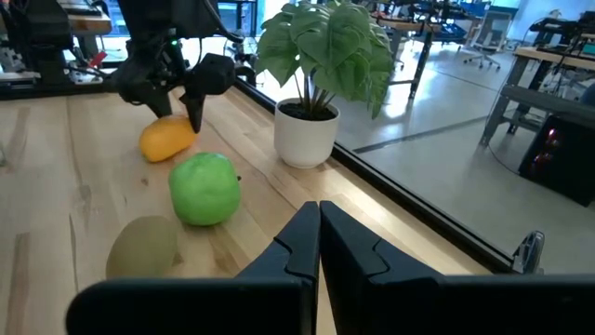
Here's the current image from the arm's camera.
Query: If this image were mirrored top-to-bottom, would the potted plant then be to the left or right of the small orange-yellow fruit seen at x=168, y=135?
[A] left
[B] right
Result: B
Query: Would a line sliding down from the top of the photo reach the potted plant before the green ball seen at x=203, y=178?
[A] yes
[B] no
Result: A
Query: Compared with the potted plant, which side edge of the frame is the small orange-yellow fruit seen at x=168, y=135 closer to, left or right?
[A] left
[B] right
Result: A
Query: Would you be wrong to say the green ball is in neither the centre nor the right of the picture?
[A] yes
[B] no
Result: B
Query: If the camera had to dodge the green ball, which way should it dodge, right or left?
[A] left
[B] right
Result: B
